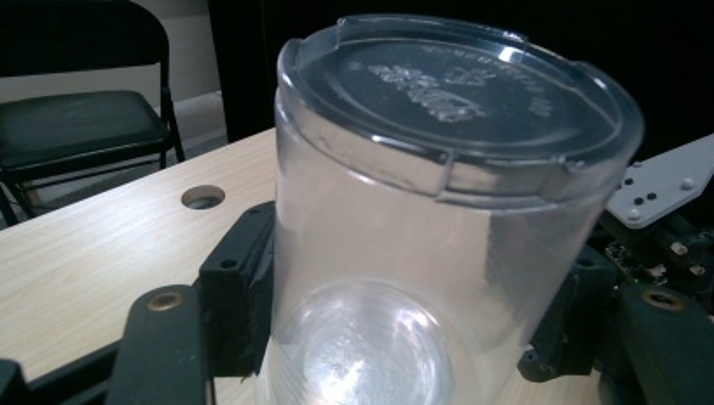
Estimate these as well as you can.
Prompt: What depth does the camera see the spot at (201, 175) at (centimeters)? Roughly is fine.
Response: 48

Prompt: Where along the depth axis is the spot at (639, 241), counting from the camera (centimeters)? Roughly is fine.
Response: 24

Prompt: Along the optical axis, what's the offset from the spot at (681, 173) to the spot at (70, 318) (centimeters)? Roughly is fine.
Response: 7

Prompt: what depth is the spot at (58, 266) at
Measure in centimeters. Roughly is fine.
Response: 34

Prompt: I want to know how far the spot at (70, 318) is from the spot at (25, 294). Measure in centimeters. Roughly is fine.
Response: 5

Prompt: distance from camera to the spot at (25, 294) (centimeters)? Roughly is fine.
Response: 31

Prompt: Is the spot at (109, 336) more distant from the camera than 13 cm? True or false?
Response: True

Prompt: Kindly provide the distance between the spot at (681, 173) and the spot at (201, 175). Measure in centimeters. Roughly is fine.
Response: 47

